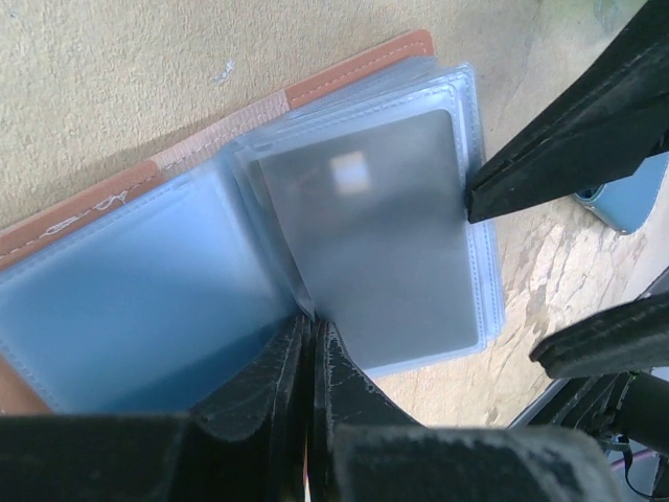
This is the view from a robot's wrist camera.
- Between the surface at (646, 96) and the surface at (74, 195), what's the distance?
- ~0.136 m
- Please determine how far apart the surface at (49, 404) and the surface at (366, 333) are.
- Somewhere around 0.089 m.
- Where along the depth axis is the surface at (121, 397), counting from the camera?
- About 0.115 m from the camera.
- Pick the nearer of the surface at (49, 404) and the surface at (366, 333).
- The surface at (49, 404) is closest.
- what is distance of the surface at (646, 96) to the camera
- Somewhere near 0.107 m.
